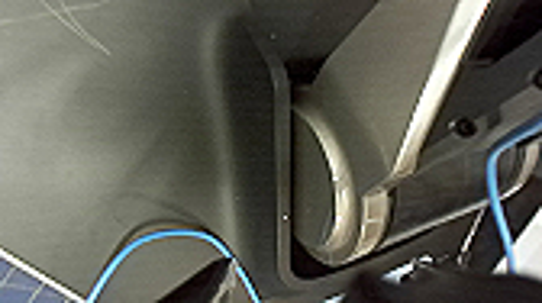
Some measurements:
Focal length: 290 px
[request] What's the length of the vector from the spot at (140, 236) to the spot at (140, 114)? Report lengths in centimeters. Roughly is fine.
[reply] ~8 centimeters.
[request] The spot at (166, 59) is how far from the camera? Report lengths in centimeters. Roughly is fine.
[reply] ~18 centimeters.
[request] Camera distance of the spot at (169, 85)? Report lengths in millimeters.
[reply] ~188 millimeters.
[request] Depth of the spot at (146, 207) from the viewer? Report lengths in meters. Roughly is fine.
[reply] ~0.20 meters.
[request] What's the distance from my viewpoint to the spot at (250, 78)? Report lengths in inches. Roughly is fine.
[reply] ~7 inches.
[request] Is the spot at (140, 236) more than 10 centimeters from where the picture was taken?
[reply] Yep.
